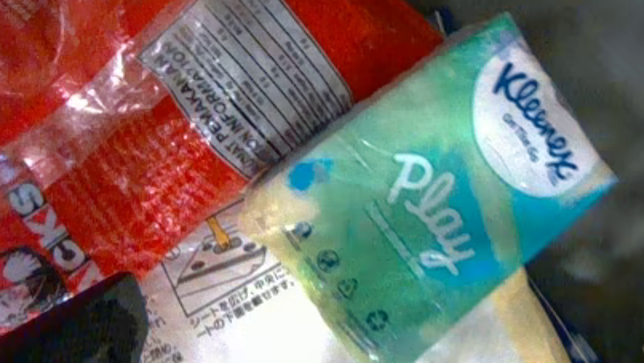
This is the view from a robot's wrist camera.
Determine the axial distance between the fingertips and the orange-red snack packet. No need to be exact. 30 mm
Distance and direction, both horizontal and vertical, from the gripper's aim to the orange-red snack packet? No need to be exact. left 50 mm; up 44 mm
